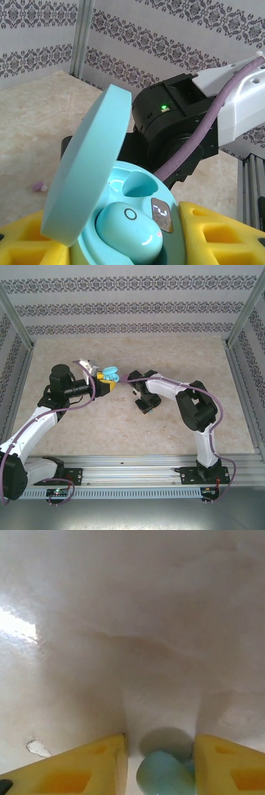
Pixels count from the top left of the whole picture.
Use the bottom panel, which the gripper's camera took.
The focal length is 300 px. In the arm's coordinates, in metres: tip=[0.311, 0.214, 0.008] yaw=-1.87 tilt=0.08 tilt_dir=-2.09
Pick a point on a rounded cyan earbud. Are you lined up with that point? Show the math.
Rounded cyan earbud: pixel (165, 784)
Spot straight below the gripper: (161, 749)
Error right in the picture ~ 0.000 m
Error up in the picture ~ -0.007 m
Picture right, in the arm's axes = (cos(yaw), sin(yaw)) = (cos(-1.87), sin(-1.87)) = (-0.295, -0.956)
Picture up, in the arm's axes = (-sin(yaw), cos(yaw)) = (0.956, -0.295)
Move = error right * picture right + error up * picture up = 0.000 * (-0.295, -0.956) + (-0.007) * (0.956, -0.295) = (-0.007, 0.002) m
Goal = tip + move = (0.311, 0.214) + (-0.007, 0.002) = (0.304, 0.216) m
Distance to move = sqrt((-0.007)**2 + 0.002**2) = 0.007 m
Lined up (within 0.02 m)? 0.007 < 0.02, so yes
